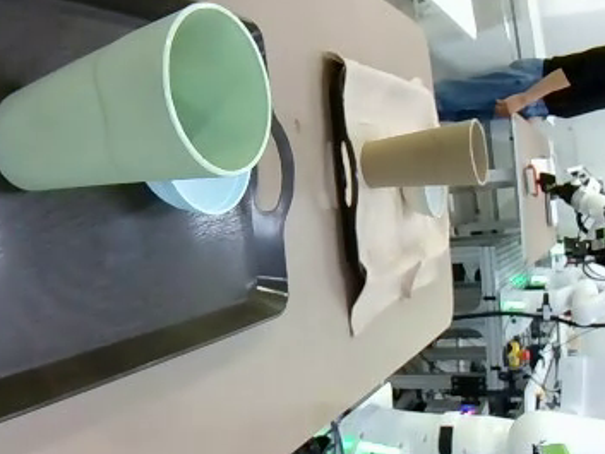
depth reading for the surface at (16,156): 34 cm.
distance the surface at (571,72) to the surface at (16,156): 256 cm.
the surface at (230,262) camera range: 57 cm.
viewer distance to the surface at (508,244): 271 cm.
